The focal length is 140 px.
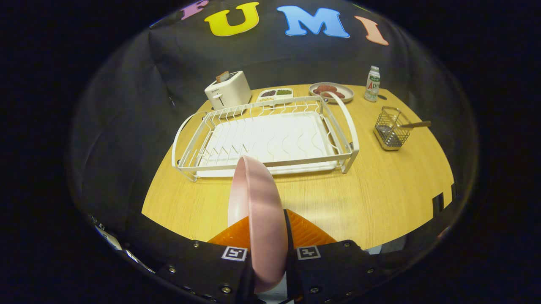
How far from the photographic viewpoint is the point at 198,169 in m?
0.271

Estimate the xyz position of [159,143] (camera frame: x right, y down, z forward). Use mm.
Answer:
(-761, -104, 672)

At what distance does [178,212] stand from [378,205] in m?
0.443

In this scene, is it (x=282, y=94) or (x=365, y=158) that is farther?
(x=282, y=94)

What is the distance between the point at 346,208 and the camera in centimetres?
20.7

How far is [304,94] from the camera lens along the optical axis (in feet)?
1.837

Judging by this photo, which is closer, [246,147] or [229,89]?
[246,147]

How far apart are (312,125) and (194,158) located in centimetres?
37.1

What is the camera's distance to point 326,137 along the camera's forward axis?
343 mm

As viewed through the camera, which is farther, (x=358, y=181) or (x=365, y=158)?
(x=365, y=158)

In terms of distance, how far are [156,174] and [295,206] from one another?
521mm

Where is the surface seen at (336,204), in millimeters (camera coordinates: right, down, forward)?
(110, 96, 217)

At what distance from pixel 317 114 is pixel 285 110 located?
118mm

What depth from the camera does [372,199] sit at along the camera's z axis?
204 millimetres

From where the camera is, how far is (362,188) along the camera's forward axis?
22.6 cm

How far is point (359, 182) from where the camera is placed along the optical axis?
0.236 m

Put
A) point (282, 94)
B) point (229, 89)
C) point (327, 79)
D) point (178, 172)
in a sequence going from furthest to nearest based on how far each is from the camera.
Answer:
point (327, 79) > point (282, 94) > point (229, 89) > point (178, 172)

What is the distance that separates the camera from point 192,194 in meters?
0.292

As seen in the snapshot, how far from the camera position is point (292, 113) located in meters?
0.437

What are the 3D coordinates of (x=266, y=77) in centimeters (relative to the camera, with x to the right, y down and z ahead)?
(-5.0, -52.9, 66.7)

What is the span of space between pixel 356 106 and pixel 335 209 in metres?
0.458

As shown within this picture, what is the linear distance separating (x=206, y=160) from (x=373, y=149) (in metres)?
0.454

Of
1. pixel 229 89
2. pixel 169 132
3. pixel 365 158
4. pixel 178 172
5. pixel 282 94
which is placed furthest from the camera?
pixel 169 132
